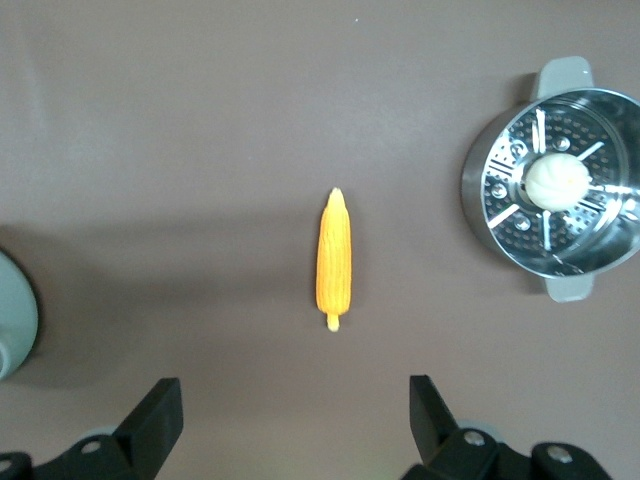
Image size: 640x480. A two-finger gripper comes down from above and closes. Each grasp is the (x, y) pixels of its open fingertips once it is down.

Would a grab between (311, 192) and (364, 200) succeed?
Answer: No

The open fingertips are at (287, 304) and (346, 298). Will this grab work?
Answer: No

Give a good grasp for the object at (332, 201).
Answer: [[310, 260], [357, 261]]

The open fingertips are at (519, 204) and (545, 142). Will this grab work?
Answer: No

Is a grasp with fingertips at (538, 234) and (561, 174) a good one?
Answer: No

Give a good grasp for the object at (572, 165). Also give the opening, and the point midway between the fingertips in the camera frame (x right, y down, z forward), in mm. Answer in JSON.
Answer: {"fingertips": [[546, 214], [559, 149]], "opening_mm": 90, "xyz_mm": [322, -83, 538]}

